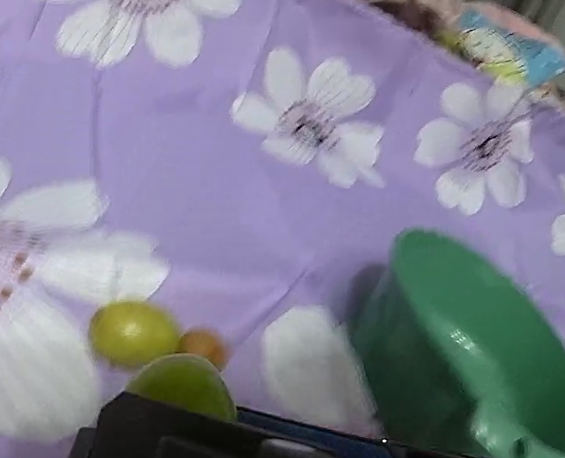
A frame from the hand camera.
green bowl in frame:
1
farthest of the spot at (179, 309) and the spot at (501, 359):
the spot at (501, 359)
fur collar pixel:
fur collar not found
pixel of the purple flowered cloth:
(97, 126)
